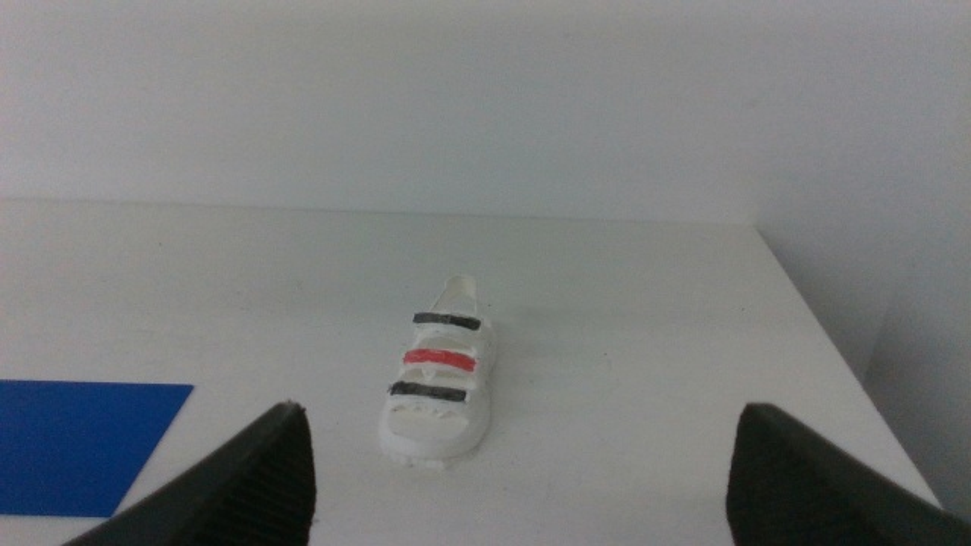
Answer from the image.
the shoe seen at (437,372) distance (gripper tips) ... 0.256 m.
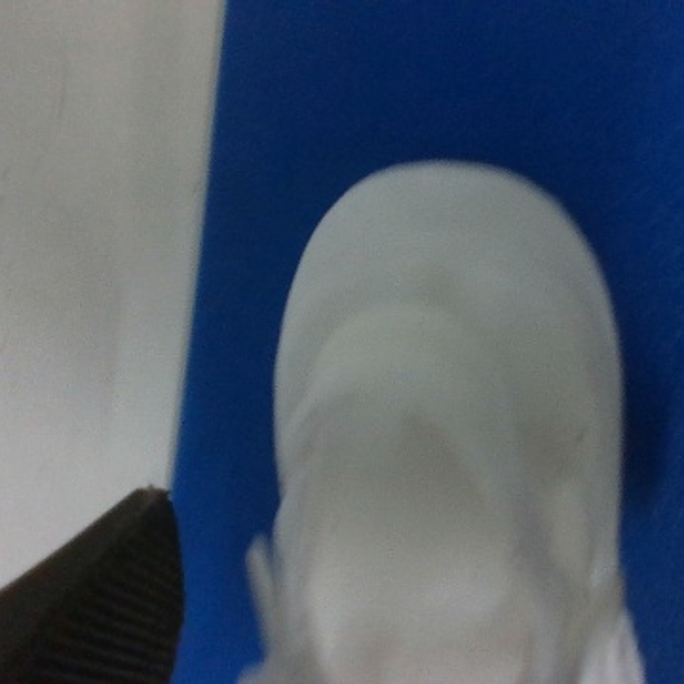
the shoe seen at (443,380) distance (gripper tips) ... 0.027 m.
